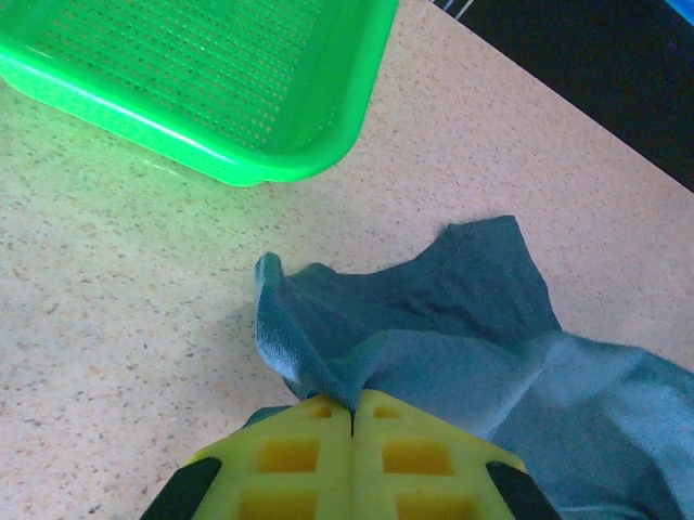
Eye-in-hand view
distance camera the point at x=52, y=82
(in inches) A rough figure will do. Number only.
8
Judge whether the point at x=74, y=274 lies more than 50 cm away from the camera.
no
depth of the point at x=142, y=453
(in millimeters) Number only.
254
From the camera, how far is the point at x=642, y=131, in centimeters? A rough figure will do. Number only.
57
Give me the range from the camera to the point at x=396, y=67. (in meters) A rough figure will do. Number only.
0.44
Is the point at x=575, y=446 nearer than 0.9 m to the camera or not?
yes
